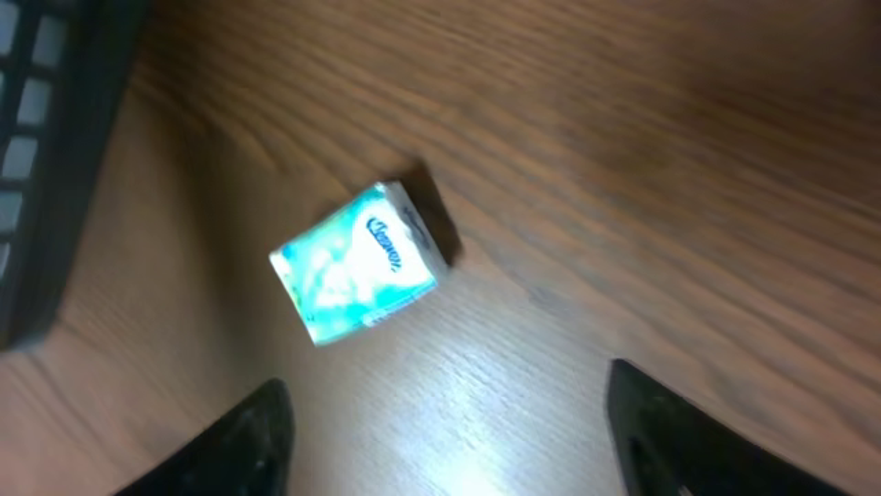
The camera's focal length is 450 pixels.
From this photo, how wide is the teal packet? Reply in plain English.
Around 8cm, I'd say.

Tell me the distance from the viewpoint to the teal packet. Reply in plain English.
21cm or so.

